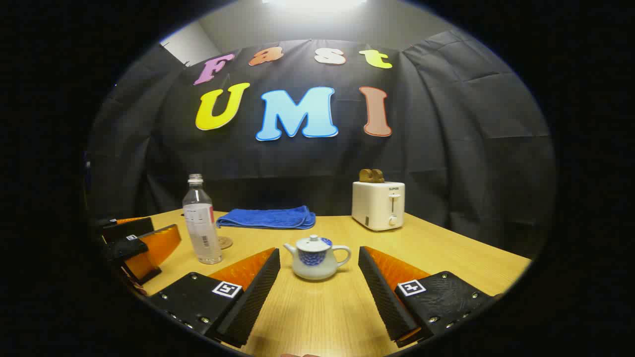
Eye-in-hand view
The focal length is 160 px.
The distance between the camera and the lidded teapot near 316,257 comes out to 21.6 centimeters.
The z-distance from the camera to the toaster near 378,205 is 43.8 centimeters.
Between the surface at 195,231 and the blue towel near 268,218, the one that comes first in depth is the surface at 195,231.
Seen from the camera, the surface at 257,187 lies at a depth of 63.7 centimeters.
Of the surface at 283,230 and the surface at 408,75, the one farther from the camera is the surface at 408,75.
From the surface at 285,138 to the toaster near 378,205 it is 46.5 centimeters.
